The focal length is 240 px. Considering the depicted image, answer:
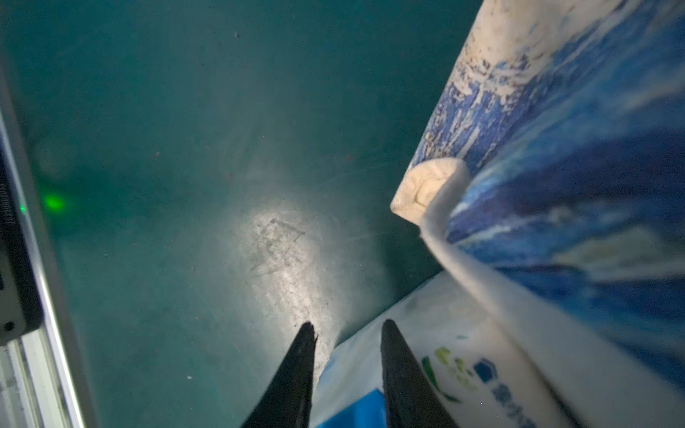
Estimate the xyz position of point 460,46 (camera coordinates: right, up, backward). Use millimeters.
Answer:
(68, 86, -136)

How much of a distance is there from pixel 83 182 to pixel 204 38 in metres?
0.144

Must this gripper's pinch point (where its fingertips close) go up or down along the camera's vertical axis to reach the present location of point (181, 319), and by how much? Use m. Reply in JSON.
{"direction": "down", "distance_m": 0.024}

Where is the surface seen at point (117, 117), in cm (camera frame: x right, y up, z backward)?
(-17.1, 6.5, -18.4)

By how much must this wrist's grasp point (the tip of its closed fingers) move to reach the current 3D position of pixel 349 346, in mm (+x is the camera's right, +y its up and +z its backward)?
(4, -24, -43)

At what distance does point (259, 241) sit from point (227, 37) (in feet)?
0.435

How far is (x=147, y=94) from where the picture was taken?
0.584 feet

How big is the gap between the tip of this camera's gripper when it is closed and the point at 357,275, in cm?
5.5

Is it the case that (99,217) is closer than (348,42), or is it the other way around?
(348,42)

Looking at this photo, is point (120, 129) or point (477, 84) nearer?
point (477, 84)

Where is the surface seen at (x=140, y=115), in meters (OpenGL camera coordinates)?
(-0.151, 0.064, -0.179)

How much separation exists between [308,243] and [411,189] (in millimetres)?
71

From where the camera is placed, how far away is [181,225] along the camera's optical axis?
172mm

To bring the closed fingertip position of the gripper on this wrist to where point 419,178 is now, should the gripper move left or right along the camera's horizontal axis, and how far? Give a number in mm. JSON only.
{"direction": "right", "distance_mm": 44}

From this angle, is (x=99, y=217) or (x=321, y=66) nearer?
(x=321, y=66)

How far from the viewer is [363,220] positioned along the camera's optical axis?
0.148 m

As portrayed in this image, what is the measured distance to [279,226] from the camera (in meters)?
0.158

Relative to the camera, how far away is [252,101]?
0.529ft

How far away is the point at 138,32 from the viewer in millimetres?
180

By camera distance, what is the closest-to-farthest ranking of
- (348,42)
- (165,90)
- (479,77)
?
(479,77) < (348,42) < (165,90)

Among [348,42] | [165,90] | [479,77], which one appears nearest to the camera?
[479,77]

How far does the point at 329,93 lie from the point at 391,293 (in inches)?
4.79

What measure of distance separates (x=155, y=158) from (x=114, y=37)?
0.316 ft

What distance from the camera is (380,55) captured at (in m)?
0.146

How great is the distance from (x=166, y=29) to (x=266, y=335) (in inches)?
8.51

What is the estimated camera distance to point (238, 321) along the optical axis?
6.43 inches

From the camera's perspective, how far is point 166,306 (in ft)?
0.572
